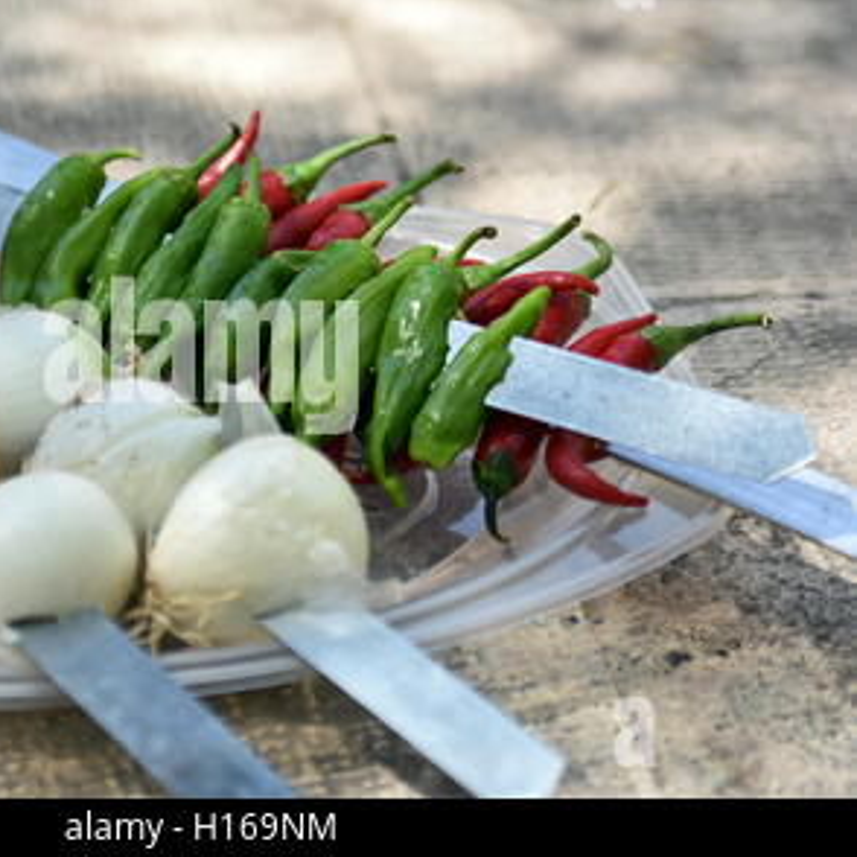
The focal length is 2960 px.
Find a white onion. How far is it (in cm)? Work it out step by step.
Pixel: (255, 540)
Edges: (150, 610), (345, 482)
Size in pixels = √((345 - 150)² + (610 - 482)²) = 233 px
Real size ≈ 5.4 cm
Distance from the camera = focal length × real size / size in pixels = 2960 × 5.4 / 233 = 68.6 cm
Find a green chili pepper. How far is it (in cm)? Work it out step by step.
Pixel: (412, 357)
Edges: (374, 476), (479, 228)
Size in pixels = √((479 - 374)² + (476 - 228)²) = 269 px
Real size ≈ 6.7 cm
Distance from the camera = focal length × real size / size in pixels = 2960 × 6.7 / 269 = 73.7 cm
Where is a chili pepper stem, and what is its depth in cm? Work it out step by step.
Pixel: (692, 333)
Edges: (651, 345), (768, 316)
Size in pixels = √((768 - 651)² + (345 - 316)²) = 121 px
Real size ≈ 3.0 cm
Distance from the camera = focal length × real size / size in pixels = 2960 × 3.0 / 121 = 73.4 cm
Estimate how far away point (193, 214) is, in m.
0.790
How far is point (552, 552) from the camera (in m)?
0.720
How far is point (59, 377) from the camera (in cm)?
72.9
